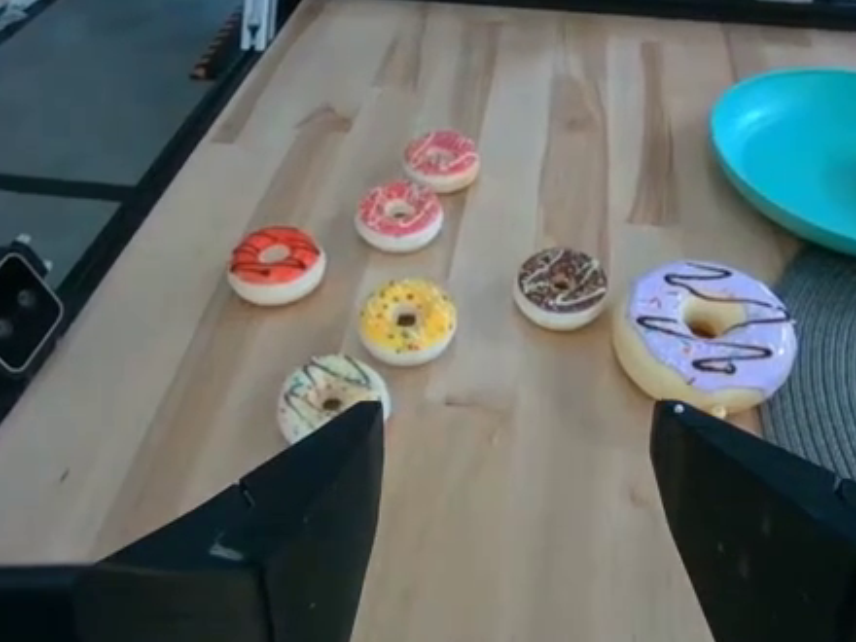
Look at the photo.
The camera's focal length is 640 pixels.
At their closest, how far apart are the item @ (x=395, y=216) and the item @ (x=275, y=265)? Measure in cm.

Approximately 2.9 cm

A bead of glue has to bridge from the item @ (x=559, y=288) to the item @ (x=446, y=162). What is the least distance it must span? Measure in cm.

Approximately 8.2 cm

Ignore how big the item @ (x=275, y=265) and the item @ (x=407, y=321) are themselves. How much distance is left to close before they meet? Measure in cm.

Approximately 3.4 cm

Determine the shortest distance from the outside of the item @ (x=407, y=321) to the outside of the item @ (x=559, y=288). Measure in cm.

Approximately 3.1 cm

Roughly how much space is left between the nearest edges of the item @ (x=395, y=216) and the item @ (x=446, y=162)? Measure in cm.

Approximately 1.2 cm

